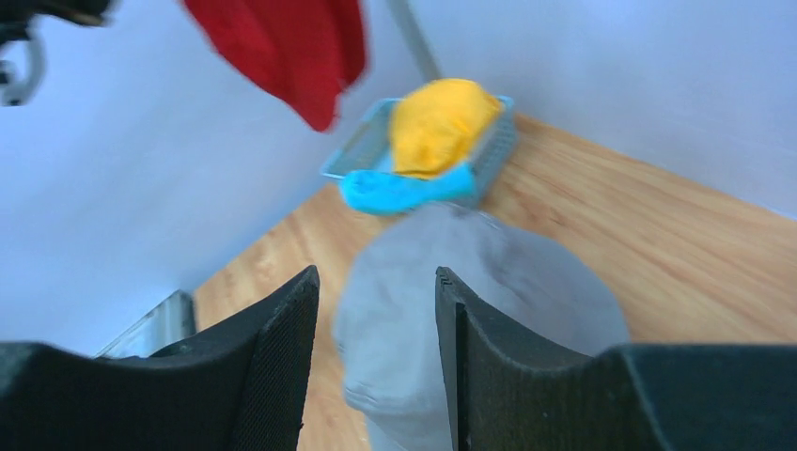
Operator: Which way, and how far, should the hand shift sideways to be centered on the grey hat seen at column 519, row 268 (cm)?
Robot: About 8.5 cm right.
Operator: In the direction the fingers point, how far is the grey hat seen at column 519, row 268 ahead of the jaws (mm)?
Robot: About 63 mm along the axis.
